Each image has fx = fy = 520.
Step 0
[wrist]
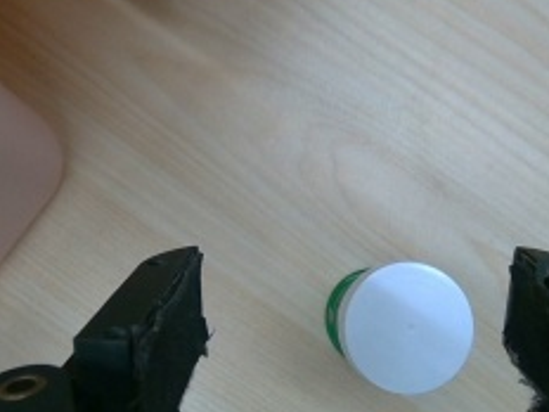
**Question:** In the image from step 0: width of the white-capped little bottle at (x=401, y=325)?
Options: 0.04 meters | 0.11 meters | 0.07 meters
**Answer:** 0.04 meters

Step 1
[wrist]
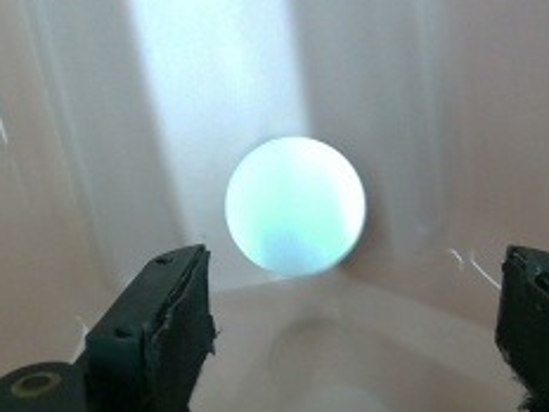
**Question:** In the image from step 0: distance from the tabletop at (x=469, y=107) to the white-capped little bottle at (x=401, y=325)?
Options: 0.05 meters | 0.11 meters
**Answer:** 0.11 meters

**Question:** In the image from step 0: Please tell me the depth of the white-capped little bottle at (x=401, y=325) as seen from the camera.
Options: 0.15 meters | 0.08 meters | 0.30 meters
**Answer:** 0.15 meters

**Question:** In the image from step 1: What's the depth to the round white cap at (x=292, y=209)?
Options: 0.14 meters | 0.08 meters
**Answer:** 0.14 meters

